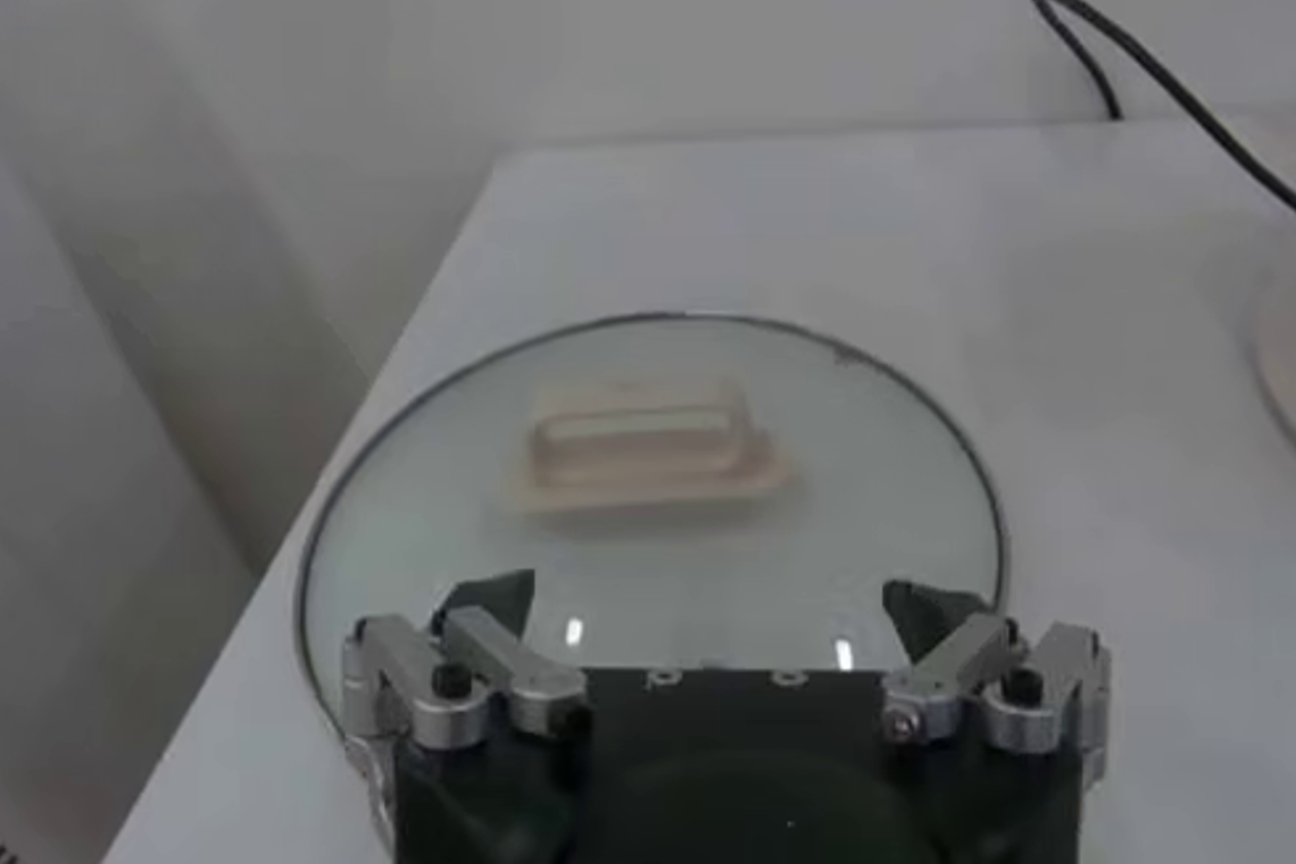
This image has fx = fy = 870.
Is the white table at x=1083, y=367 nearer the camera than the pale oblong handle, or is it the reverse? the pale oblong handle
Sanity check: how long is the pale oblong handle really (millimetres)? 96mm
is the pale oblong handle thinner than 57mm across
Answer yes or no. yes
Checking: how far is the white table from the pale oblong handle at x=636, y=451 (millimetres)? 232mm
